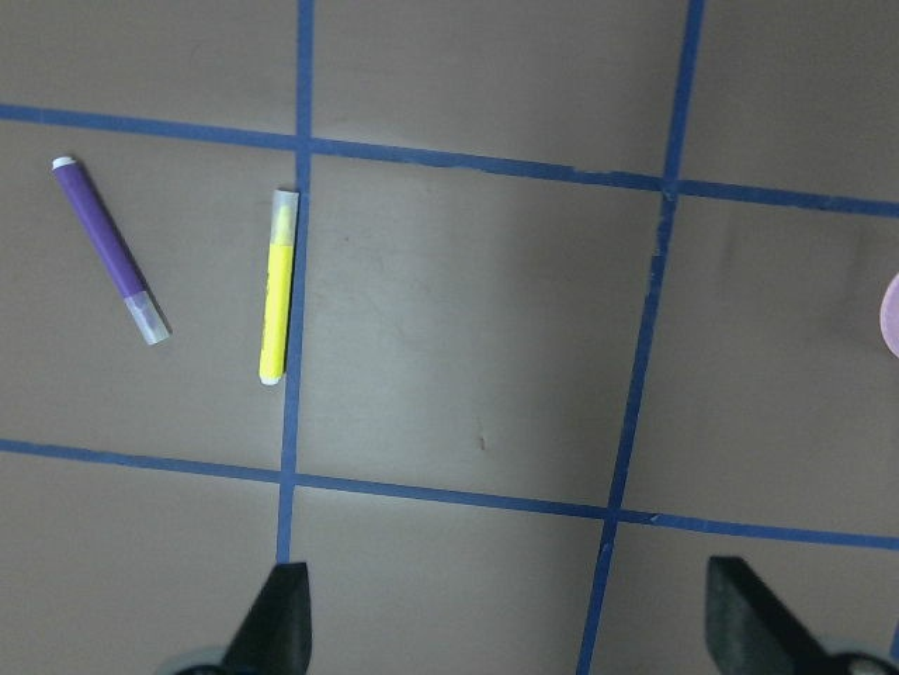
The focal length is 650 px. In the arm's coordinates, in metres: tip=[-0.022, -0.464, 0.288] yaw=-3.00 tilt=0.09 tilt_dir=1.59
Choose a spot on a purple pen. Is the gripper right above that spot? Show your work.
Purple pen: pixel (70, 172)
Where the gripper would land: (478, 336)
Offset right in the picture ~ -0.260 m
Offset up in the picture ~ 0.116 m
Picture right, in the arm's axes = (cos(yaw), sin(yaw)) = (cos(-3.00), sin(-3.00)) = (-0.990, -0.141)
Picture up, in the arm's axes = (-sin(yaw), cos(yaw)) = (0.141, -0.990)
Move = offset right * picture right + offset up * picture up = -0.260 * (-0.990, -0.141) + 0.116 * (0.141, -0.990) = (0.274, -0.078) m
Target = tip + move = (-0.022, -0.464) + (0.274, -0.078) = (0.252, -0.542) m
Distance to move = sqrt(0.274**2 + (-0.078)**2) = 0.285 m
Lined up (within 0.02 m)? 0.285 >= 0.02, so no
